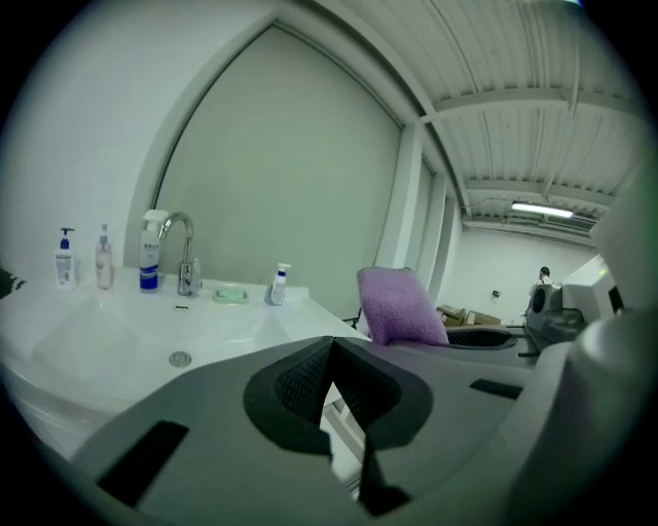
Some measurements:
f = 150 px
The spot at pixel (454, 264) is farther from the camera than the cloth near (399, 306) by 295 cm.
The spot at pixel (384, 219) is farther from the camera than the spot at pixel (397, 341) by 126 cm.
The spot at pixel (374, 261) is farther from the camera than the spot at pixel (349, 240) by 25 cm.
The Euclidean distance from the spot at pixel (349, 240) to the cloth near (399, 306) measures 106 cm.
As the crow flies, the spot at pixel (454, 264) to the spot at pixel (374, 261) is 298 cm.
